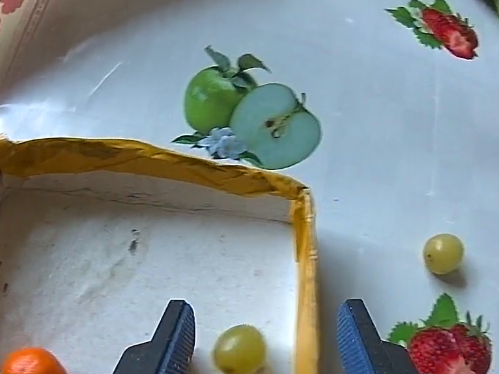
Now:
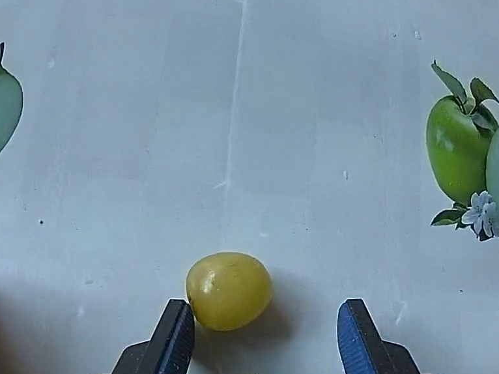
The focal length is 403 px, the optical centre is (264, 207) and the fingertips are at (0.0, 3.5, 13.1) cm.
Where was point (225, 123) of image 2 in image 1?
[430, 162]
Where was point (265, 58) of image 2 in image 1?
[448, 132]
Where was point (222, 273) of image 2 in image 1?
[445, 244]
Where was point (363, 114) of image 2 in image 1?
[493, 166]
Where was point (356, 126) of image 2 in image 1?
[490, 171]
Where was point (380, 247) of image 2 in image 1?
out of view
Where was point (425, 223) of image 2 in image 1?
out of view
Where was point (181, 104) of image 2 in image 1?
[410, 151]
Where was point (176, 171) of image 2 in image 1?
[409, 185]
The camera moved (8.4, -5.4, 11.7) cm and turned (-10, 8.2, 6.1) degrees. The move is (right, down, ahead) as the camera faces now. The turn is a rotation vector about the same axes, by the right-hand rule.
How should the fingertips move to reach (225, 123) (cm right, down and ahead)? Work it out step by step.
Match in image 1: (430, 162)
Lens distortion: too large to triangulate
Estimated depth ≈ 14.2 cm
Right of the camera = (x - centre x) * depth / focal length = (225 - 264) * 14.2 / 403 = -1.4 cm
Down from the camera = (y - centre y) * depth / focal length = (123 - 207) * 14.2 / 403 = -3.0 cm
Offset = (right, down, depth) - fingertips = (-1.4, -3.0, 14.2) - (0.0, 3.5, 13.1) = (-1.4, -6.5, 1.1) cm
Would closing now pinch that exact spot? no
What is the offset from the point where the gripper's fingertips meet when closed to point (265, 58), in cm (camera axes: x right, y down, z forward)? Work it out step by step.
Match in image 1: (448, 132)
Lens distortion: too large to triangulate
Estimated depth ≈ 14.8 cm
Right of the camera ≈ 0.0 cm
Down from the camera ≈ -5.7 cm
Offset = (right, down, depth) - fingertips = (0.0, -5.7, 14.8) - (0.0, 3.5, 13.1) = (0.0, -9.2, 1.7) cm
Would closing now pinch that exact spot? no
